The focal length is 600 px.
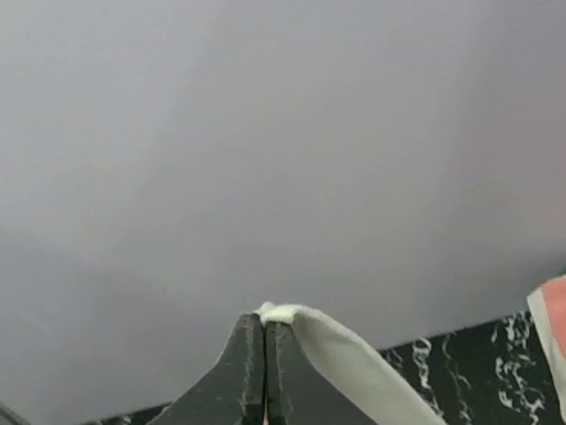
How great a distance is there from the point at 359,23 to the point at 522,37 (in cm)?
16.6

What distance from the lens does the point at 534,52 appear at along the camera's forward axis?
63.2cm

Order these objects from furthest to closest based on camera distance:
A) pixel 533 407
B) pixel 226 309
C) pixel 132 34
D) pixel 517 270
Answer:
pixel 226 309, pixel 517 270, pixel 533 407, pixel 132 34

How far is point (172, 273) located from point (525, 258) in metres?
0.484

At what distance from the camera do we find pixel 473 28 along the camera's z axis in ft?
2.027

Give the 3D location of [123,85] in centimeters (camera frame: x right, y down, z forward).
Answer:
(-17.5, -13.9, 66.5)

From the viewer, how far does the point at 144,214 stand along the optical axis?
77.7 centimetres

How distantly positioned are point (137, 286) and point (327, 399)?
2.648ft

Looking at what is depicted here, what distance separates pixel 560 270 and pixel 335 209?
0.326 m

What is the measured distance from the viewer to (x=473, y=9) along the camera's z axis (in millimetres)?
607

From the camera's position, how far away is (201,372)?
38.96 inches

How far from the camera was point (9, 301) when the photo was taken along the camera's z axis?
890mm

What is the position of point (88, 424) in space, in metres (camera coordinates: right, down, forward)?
(-0.363, 0.394, 1.084)

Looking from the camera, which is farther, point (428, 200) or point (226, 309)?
point (226, 309)

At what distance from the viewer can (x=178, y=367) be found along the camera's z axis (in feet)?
3.231

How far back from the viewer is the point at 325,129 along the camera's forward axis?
27.35 inches

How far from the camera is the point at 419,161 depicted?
0.718 metres

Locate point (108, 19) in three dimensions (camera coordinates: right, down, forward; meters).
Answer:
(-0.178, -0.196, 0.619)

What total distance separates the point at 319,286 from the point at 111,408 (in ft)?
1.632

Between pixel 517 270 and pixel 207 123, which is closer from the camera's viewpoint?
pixel 207 123

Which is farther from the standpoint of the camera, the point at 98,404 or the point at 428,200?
the point at 98,404

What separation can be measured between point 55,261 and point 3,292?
11.6 cm

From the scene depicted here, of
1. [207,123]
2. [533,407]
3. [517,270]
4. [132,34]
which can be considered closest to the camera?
[132,34]
